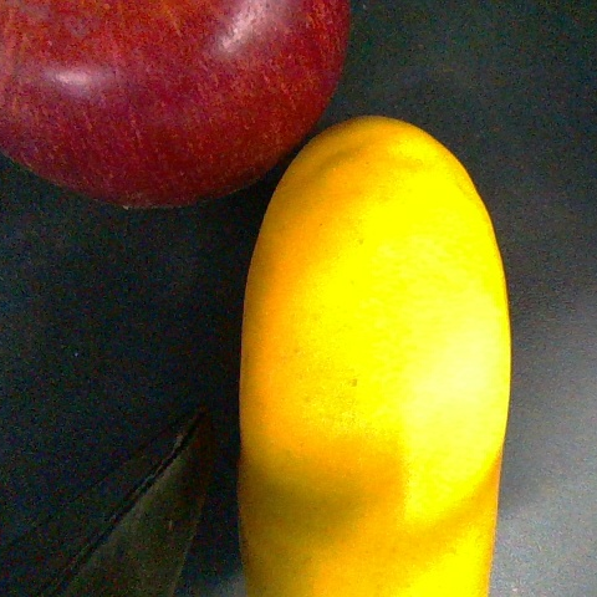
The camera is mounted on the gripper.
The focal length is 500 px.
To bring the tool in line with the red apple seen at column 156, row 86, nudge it left.
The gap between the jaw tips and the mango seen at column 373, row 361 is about 1.0 inches.
